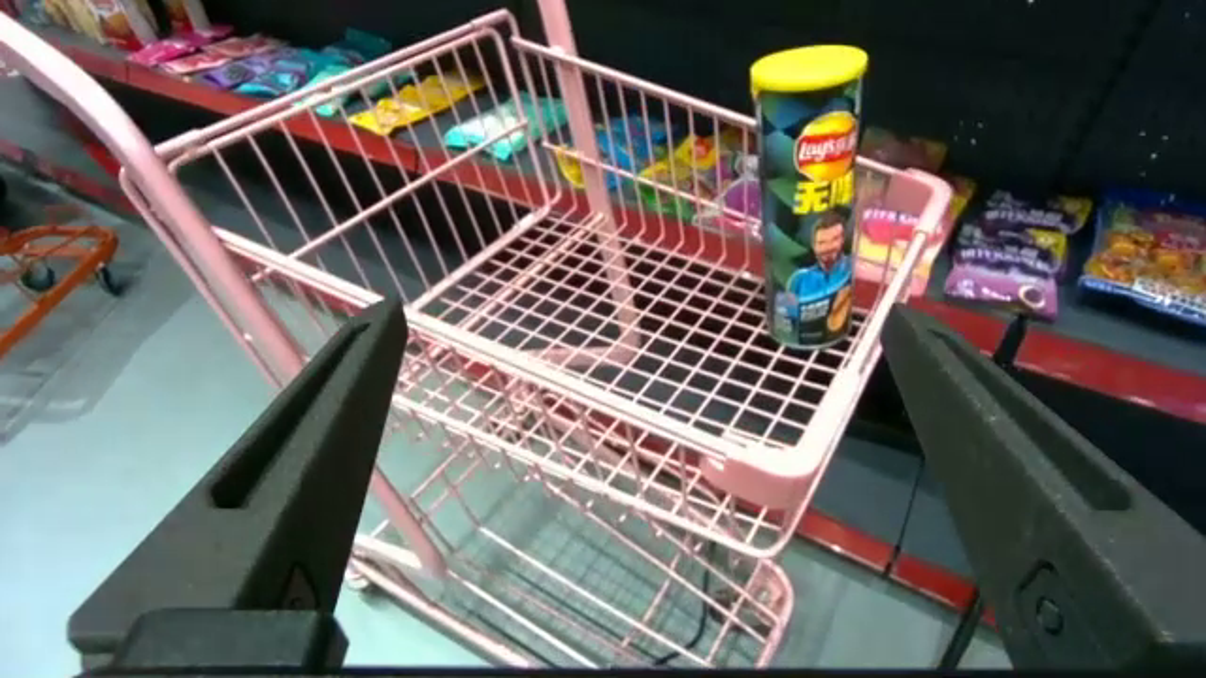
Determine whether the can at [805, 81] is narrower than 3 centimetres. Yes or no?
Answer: no
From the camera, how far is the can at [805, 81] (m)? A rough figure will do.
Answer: 0.35 metres
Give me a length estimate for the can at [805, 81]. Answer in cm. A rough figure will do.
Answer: 21 centimetres
